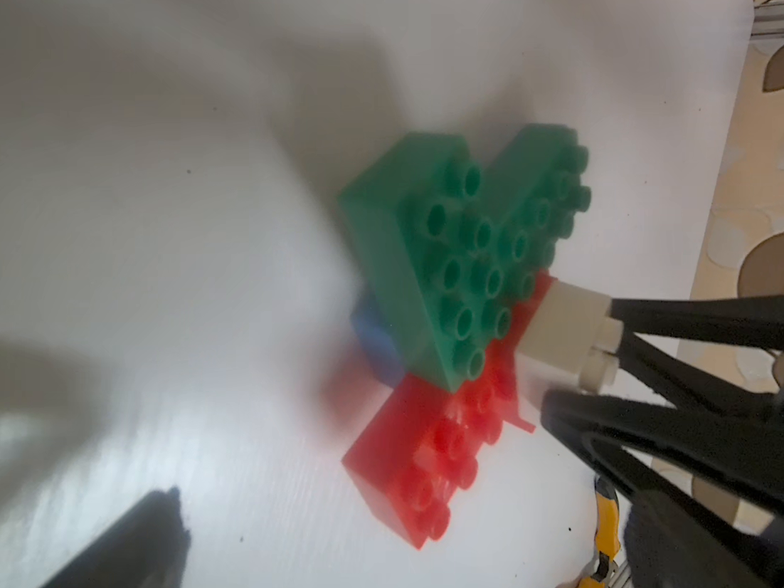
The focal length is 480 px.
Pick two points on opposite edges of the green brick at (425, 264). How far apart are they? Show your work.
Physical size ≈ 3.8 cm
Endpoints: (370, 287), (494, 237)
Size in pixels = √((494 - 370)² + (287 - 237)²) = 134 px
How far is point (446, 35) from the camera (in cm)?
16.3
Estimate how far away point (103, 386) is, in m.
0.103
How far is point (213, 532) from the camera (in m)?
0.130
